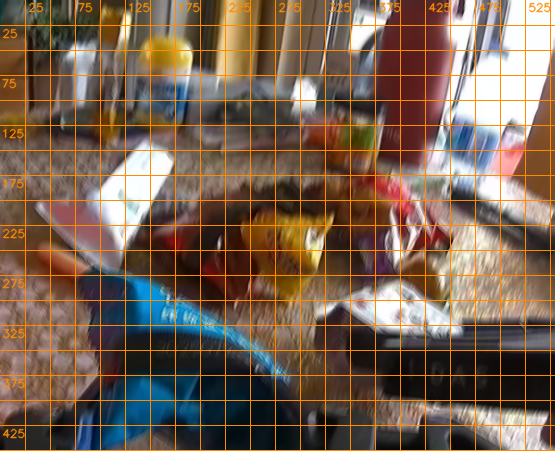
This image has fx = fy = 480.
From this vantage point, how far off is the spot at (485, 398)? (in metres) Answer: 0.155 m
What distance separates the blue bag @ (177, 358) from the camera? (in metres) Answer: 0.123 m
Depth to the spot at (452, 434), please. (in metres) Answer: 0.088 m
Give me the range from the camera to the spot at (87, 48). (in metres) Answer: 1.479 m
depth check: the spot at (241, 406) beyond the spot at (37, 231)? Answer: Nope
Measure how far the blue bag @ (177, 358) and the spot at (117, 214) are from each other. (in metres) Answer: 0.214 m
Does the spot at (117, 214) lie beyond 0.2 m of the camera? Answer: Yep
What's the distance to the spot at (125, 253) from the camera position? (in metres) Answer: 0.315 m
